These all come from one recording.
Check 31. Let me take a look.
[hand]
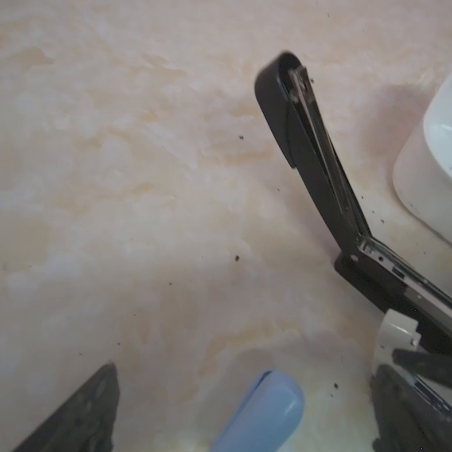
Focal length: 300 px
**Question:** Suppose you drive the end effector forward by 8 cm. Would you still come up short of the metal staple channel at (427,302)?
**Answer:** Yes.

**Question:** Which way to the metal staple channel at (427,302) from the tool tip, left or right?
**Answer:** right

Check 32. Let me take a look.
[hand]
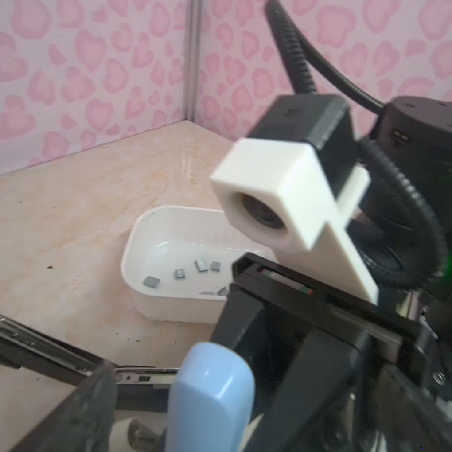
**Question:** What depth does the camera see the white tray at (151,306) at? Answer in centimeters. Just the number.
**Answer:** 35.1

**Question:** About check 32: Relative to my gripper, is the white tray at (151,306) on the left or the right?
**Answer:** left

